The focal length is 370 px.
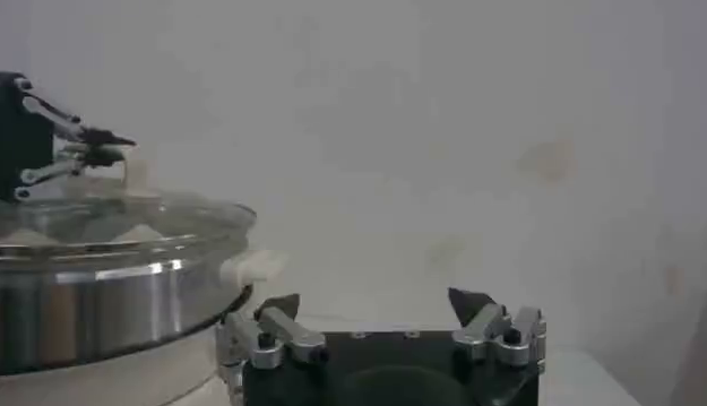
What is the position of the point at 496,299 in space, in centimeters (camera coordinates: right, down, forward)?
(25.1, 16.9, 64.0)

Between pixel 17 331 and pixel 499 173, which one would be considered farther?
pixel 499 173

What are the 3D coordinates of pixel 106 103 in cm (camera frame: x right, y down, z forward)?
(-48.2, -19.4, 72.4)

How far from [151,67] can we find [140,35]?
0.205ft

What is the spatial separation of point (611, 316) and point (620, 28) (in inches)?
18.44

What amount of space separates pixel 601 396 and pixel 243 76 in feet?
2.496

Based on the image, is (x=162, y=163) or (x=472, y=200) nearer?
(x=472, y=200)

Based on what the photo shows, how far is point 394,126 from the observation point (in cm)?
63.1

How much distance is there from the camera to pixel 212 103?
0.693 m

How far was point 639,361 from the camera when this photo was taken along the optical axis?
0.620m

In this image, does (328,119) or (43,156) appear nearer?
(43,156)

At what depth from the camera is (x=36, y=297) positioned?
22.6cm

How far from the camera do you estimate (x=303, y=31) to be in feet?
2.099

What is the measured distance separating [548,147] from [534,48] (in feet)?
0.524

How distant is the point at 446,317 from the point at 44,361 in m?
0.568

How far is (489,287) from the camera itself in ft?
2.097

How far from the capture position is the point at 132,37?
0.709 m

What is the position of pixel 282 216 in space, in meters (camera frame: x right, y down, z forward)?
(-0.131, 0.025, 0.683)

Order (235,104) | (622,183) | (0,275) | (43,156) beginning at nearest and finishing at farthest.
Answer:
(0,275), (43,156), (622,183), (235,104)

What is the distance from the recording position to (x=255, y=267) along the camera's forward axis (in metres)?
0.326

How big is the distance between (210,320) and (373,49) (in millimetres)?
500

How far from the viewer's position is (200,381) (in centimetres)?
31.0

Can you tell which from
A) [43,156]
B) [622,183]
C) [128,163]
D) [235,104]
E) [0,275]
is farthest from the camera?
[235,104]
